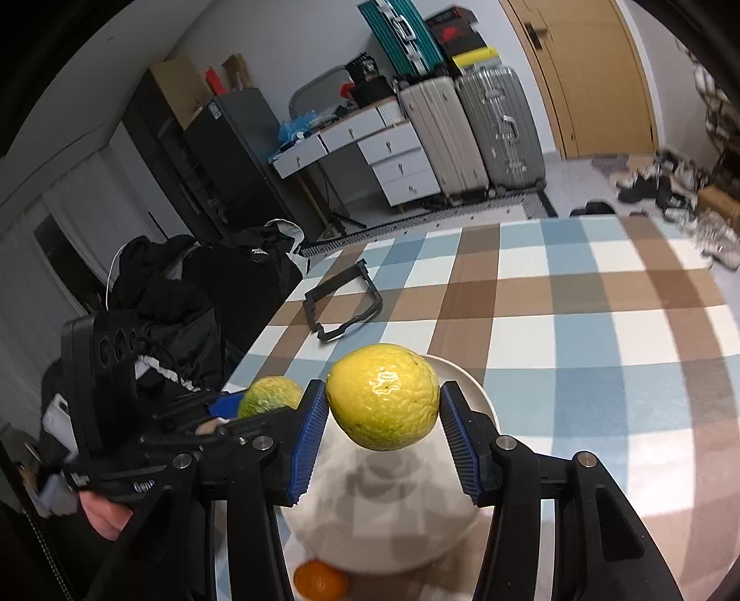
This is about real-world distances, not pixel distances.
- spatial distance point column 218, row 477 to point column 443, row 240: 0.472 m
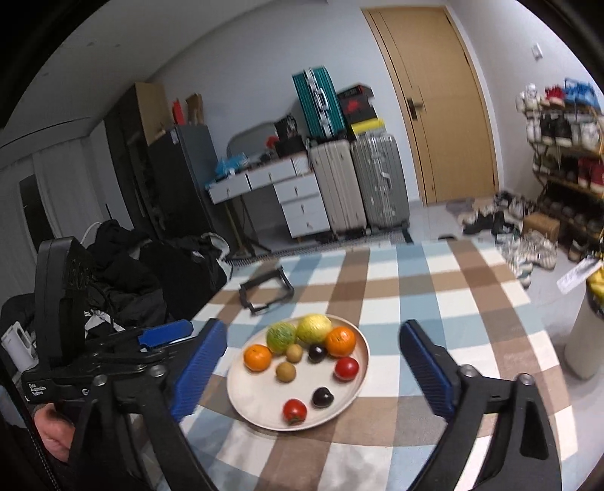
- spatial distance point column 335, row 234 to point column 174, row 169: 1.859 m
